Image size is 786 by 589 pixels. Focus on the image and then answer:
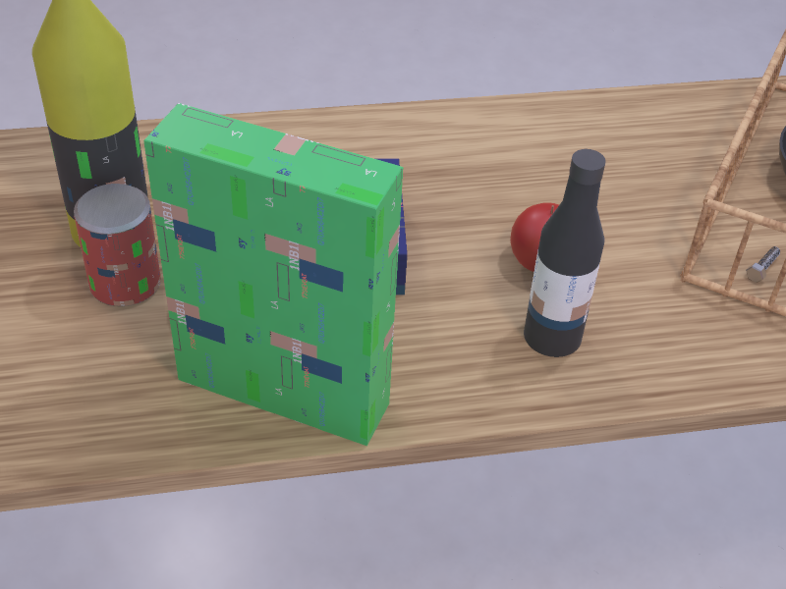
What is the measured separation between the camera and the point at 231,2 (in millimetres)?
3293

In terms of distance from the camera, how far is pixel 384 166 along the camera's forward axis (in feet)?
2.94

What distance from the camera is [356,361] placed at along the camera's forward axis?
0.99 m

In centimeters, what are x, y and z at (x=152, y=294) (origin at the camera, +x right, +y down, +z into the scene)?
(-25.0, -0.1, 119.2)

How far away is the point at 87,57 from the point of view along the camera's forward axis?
107.2 centimetres

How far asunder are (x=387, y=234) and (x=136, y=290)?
1.199ft

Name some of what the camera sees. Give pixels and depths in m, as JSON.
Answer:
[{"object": "bolt", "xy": [760, 267], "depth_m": 1.238}, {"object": "can", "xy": [118, 244], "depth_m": 1.120}]

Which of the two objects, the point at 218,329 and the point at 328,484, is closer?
the point at 218,329

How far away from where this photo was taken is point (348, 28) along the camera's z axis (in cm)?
322.1

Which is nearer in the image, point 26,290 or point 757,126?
point 26,290

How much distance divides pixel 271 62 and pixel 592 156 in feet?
7.19

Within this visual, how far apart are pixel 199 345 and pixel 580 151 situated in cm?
39.0

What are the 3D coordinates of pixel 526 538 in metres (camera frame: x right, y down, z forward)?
(0.241, 0.441, 2.073)

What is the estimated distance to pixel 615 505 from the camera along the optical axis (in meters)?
2.13

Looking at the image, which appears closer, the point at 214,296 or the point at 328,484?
the point at 214,296

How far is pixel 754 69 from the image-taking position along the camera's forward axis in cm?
316.0

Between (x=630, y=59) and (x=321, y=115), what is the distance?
194.1 centimetres

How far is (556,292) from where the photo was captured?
1.10m
